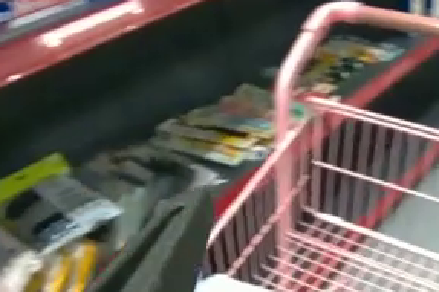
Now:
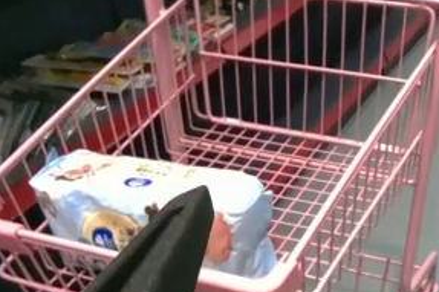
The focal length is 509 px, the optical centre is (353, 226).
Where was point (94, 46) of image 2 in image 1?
[217, 112]
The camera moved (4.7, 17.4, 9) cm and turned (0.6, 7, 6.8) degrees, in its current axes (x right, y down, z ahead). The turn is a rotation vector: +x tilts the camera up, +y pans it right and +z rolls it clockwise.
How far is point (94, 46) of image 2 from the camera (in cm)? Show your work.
Same point in image 1: (217, 112)
Lens distortion: small
Corrected for the turn = (217, 112) rotated by (-0.6, -7, -6.8) degrees = (135, 134)
Parallax in y = 134 − 46 = 88 px
Pixels from centre = 134 − 226 = -92 px
Depth = (focal length × move down − pixels from centre × move ahead) / parallax = (509 × 17.4 − (-92) × 9) / 88 = (8856.6 − (-828)) / 88 = 9684.6 / 88 = 110.1 cm
